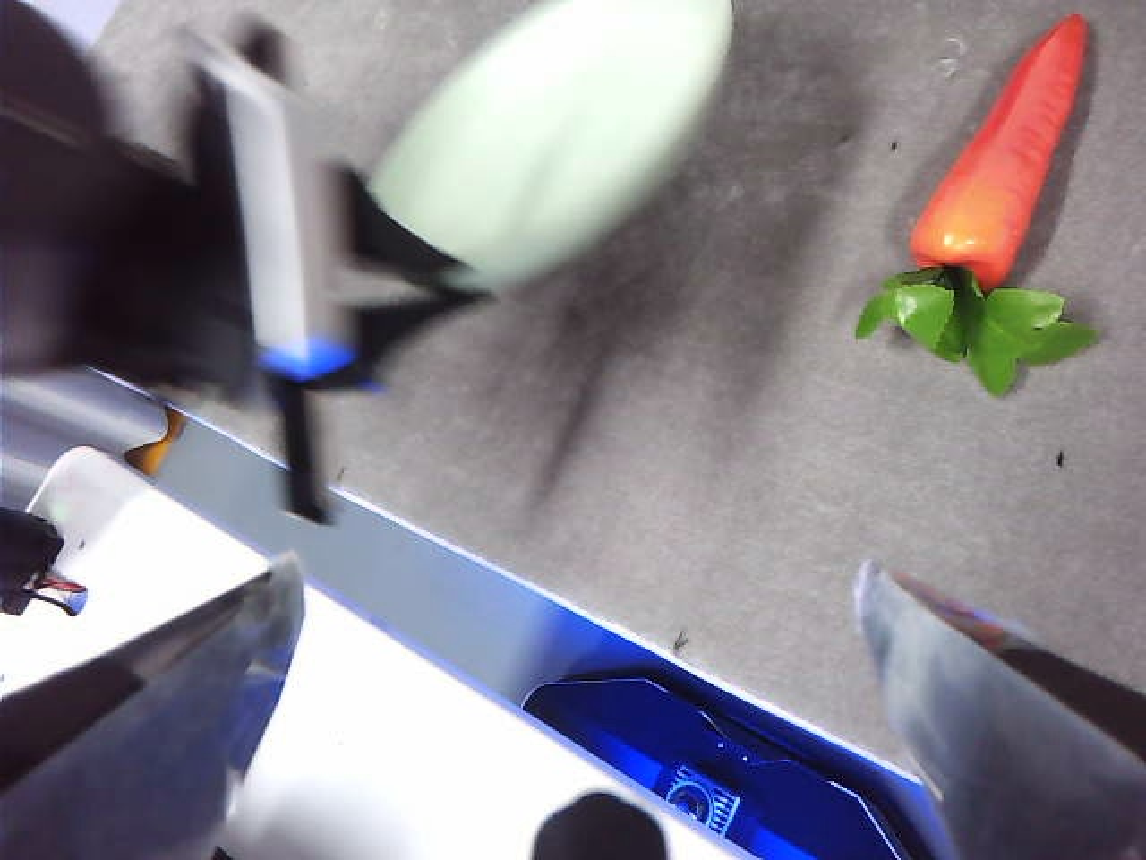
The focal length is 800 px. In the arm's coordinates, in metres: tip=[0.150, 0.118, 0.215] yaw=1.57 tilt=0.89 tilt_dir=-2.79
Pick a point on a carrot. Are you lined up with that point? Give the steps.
Carrot: at (969, 233)
Spot straight below the gripper: (796, 719)
Gap right in the image: about 0.091 m
Gap up in the image: about 0.167 m
Image right, in the arm's axes = (cos(yaw), sin(yaw)) = (cos(1.57), sin(1.57)) = (0.001, 1.000)
Image up, in the arm's axes = (-sin(yaw), cos(yaw)) = (-1.000, 0.001)
Move = gap right * image right + gap up * image up = 0.091 * (0.001, 1.000) + 0.167 * (-1.000, 0.001) = (-0.167, 0.091) m
Target = tip + move = (0.150, 0.118) + (-0.167, 0.091) = (-0.017, 0.209) m
Length of the move = sqrt((-0.167)^2 + 0.091^2) = 0.190 m
Lined up (within 0.02 m)? 0.190 >= 0.02, so no
